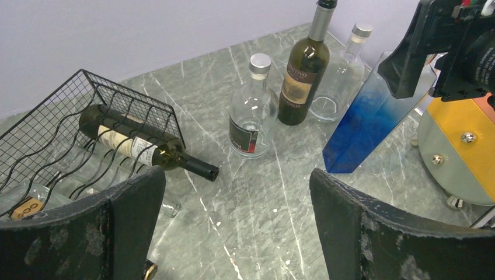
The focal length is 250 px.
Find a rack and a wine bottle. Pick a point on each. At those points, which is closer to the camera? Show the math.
Rack: at (48, 125), depth: about 56.3 cm
Wine bottle: at (107, 125), depth: about 48.2 cm
Compare the depths: 48.2 < 56.3
Closer: wine bottle
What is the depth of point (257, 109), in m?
0.446
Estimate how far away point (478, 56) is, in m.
0.226
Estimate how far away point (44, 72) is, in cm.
54.5
